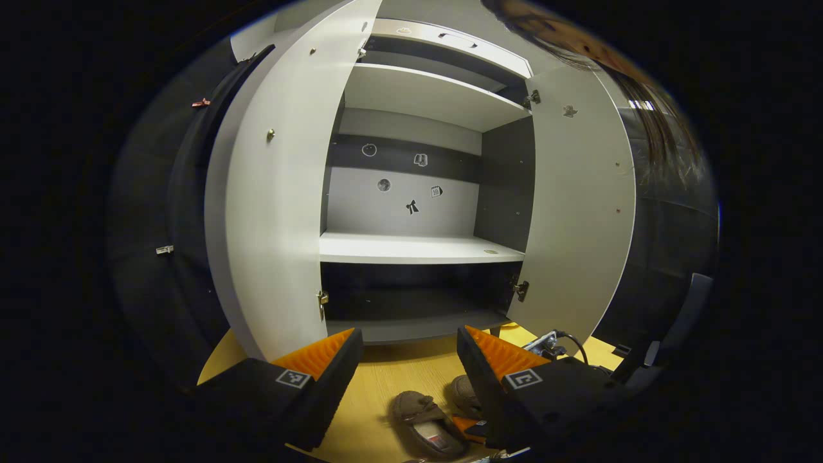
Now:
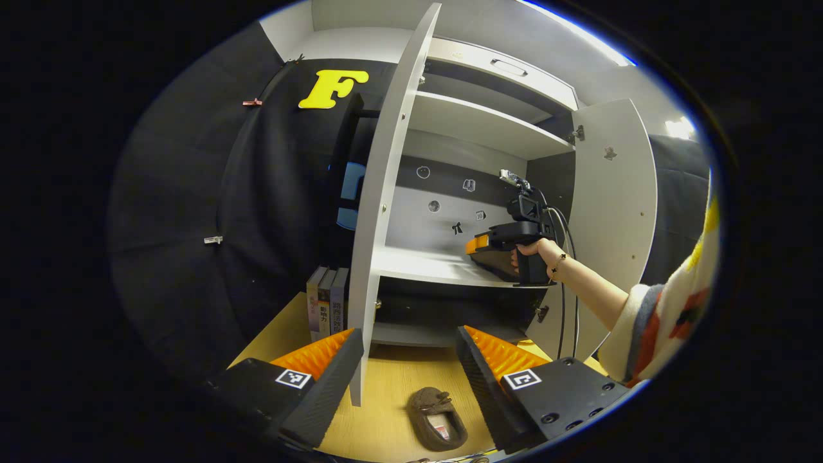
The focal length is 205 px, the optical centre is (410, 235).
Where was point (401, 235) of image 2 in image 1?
[348, 218]
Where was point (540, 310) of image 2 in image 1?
[519, 287]
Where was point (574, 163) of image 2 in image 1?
[532, 126]
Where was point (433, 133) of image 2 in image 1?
[376, 110]
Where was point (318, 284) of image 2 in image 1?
hidden
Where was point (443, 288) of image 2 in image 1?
[401, 271]
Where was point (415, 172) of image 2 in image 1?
[360, 150]
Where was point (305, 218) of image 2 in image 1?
hidden
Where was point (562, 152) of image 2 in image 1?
[518, 119]
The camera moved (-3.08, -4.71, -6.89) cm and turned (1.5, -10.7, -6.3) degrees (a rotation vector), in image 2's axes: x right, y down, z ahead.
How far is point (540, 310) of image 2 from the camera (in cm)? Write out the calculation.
In image 1: (519, 287)
Lens distortion: too large to triangulate
Depth: about 44.4 cm
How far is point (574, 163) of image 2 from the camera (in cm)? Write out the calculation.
In image 1: (532, 126)
Lens distortion: too large to triangulate
Depth: about 41.8 cm
